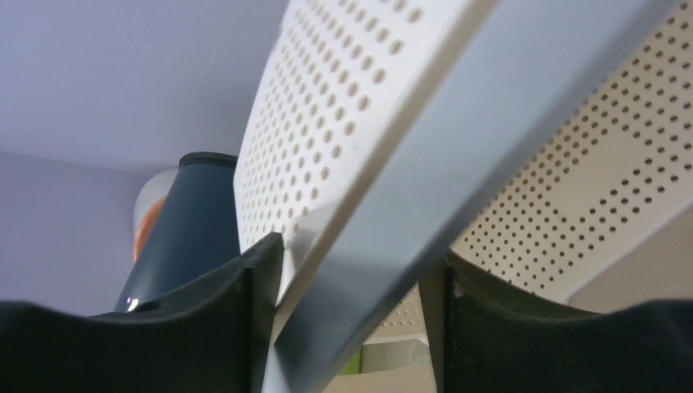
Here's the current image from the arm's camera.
Need depth of pixel (189, 277) from the camera. I need it in cm. Format: JSON
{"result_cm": 39.3}
How far back is pixel (0, 171) relative to pixel (602, 297), as seen by the camera, in cm? Format: JSON
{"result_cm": 39.1}
What's the as-the-crow-flies distance from pixel (0, 171) to pixel (602, 297), in cm? Format: JSON
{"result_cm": 96.5}
Guess how far pixel (149, 78) is from the lens. I need it in cm. Format: JSON
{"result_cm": 45.3}
For this image, determine the depth of pixel (522, 92). I need it in cm. Format: JSON
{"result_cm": 7.0}
